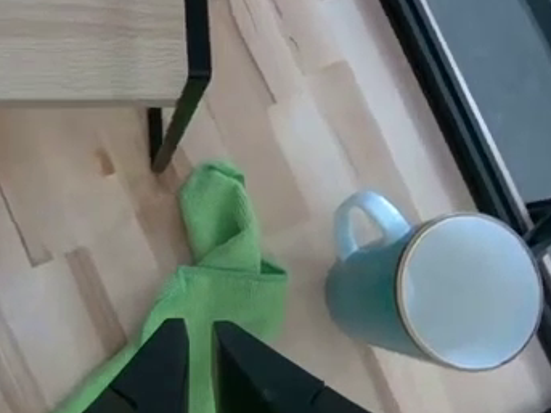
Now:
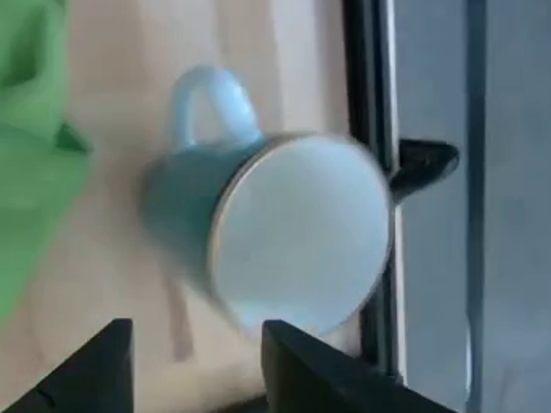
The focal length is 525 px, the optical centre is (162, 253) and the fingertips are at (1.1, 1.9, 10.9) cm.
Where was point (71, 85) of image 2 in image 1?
[262, 232]
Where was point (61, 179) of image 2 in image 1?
[271, 295]
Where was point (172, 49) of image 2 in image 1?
[321, 194]
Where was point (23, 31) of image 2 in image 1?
[225, 205]
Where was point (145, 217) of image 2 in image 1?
[332, 309]
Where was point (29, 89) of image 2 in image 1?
[237, 240]
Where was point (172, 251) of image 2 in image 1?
[363, 326]
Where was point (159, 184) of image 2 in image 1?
[339, 281]
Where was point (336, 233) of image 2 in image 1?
[492, 281]
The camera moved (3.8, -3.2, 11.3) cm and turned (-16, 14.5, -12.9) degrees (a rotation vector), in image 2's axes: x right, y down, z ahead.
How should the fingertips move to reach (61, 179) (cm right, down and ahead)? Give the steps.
Match in image 1: (271, 295)
Lens distortion: small
Corrected for the turn = (271, 295) rotated by (16, -14.5, 12.9) degrees = (142, 156)
Shift in x = 142 - 61 = 81 px
Pixels from centre = 142 - 162 = -20 px
Depth = (focal length * move right - pixels from centre * move ahead) / shift = (525 * 3.8 - (-20) * 11.3) / 81 = (1995 - (-226)) / 81 = 2221 / 81 = 27.4 cm
Right of the camera = (x - centre x) * depth / focal length = (61 - 162) * 27.4 / 525 = -5.3 cm
Down from the camera = (y - centre y) * depth / focal length = (179 - 253) * 27.4 / 525 = -3.9 cm
Offset = (right, down, depth) - fingertips = (-5.3, -3.9, 27.4) - (1.1, 1.9, 10.9) = (-6.4, -5.8, 16.5) cm
Between the fingers? no
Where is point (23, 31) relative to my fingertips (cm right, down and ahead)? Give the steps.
Match in image 1: (225, 205)
Lens distortion: small
Corrected for the turn = (225, 205) rotated by (16, -14.5, 12.9) degrees = (119, 51)
Shift in x = 119 - 23 = 96 px
Pixels from centre = 119 - 162 = -43 px
Depth = (focal length * move right - pixels from centre * move ahead) / shift = (525 * 3.8 - (-43) * 11.3) / 96 = (1995 - (-485.9)) / 96 = 2480.9 / 96 = 25.8 cm
Right of the camera = (x - centre x) * depth / focal length = (23 - 162) * 25.8 / 525 = -6.8 cm
Down from the camera = (y - centre y) * depth / focal length = (31 - 253) * 25.8 / 525 = -10.9 cm
Offset = (right, down, depth) - fingertips = (-6.8, -10.9, 25.8) - (1.1, 1.9, 10.9) = (-7.9, -12.8, 14.9) cm
Between the fingers? no
